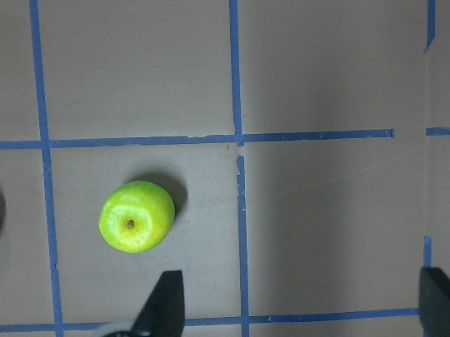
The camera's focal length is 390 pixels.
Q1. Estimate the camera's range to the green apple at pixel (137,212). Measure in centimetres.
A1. It's about 42.3 centimetres away.

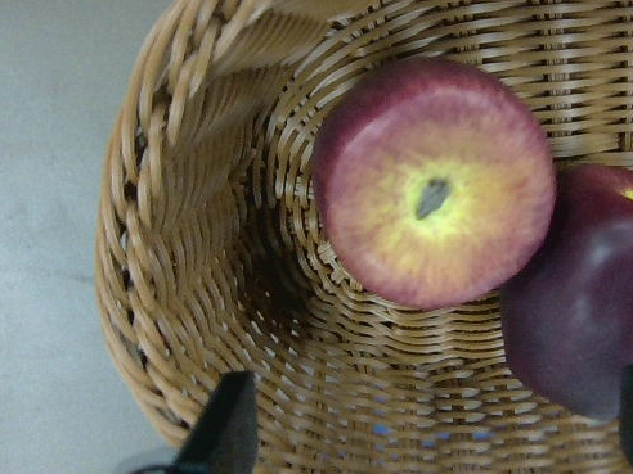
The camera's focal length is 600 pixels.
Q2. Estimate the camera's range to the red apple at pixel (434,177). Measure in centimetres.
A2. It's about 17.4 centimetres away.

